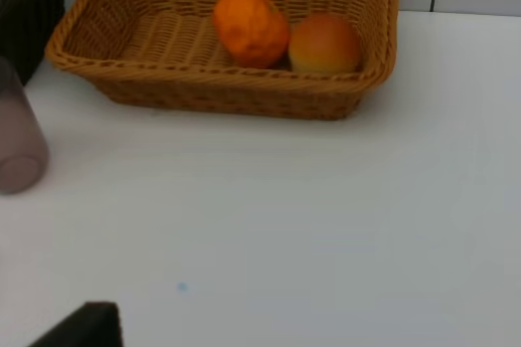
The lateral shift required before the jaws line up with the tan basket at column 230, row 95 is 3 inches left.
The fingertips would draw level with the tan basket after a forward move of 16 inches.
